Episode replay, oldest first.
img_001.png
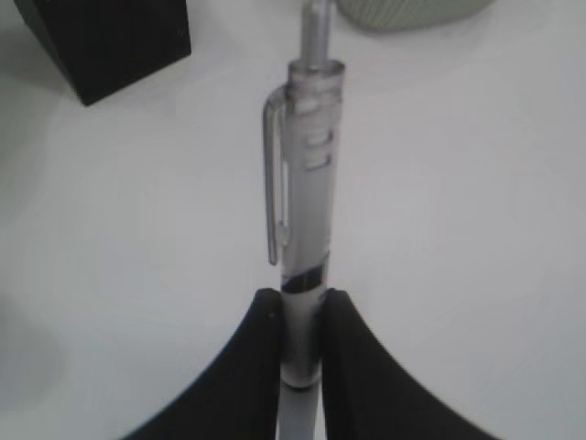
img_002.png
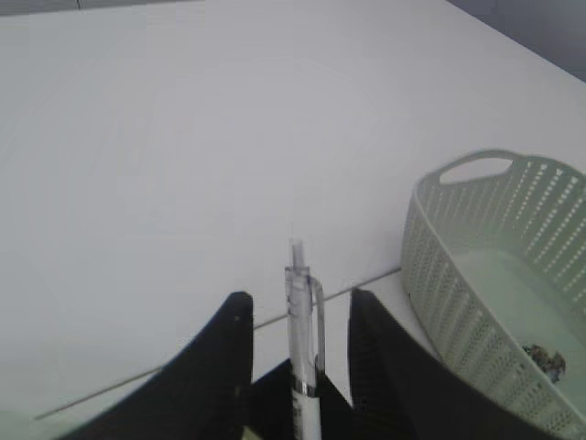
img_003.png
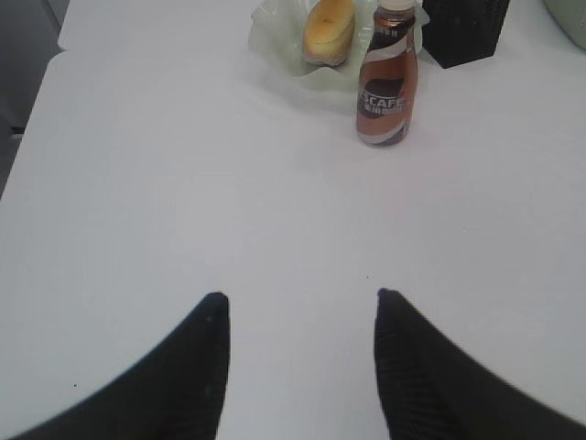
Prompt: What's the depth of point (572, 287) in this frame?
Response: 37.5 cm

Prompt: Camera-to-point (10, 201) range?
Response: 47.7 cm

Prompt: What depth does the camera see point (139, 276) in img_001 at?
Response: 22.6 cm

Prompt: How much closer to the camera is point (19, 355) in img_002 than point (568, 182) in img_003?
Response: 15.3 cm

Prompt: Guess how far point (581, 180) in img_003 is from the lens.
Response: 44.3 cm

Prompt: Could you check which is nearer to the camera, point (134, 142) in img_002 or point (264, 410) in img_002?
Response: Point (264, 410) in img_002

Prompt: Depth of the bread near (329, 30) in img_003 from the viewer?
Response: 52.5 cm

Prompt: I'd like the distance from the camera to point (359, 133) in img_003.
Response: 48.8 cm

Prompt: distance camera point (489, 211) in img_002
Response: 38.1 cm

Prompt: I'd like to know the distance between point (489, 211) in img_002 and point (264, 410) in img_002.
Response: 27.5 cm

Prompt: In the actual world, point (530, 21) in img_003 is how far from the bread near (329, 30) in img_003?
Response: 29.7 cm

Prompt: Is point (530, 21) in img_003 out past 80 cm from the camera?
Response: No

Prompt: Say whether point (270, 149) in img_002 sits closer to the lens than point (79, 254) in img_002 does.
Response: No

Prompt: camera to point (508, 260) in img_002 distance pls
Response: 39.3 cm

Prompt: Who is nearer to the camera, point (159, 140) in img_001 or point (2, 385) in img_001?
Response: Point (2, 385) in img_001

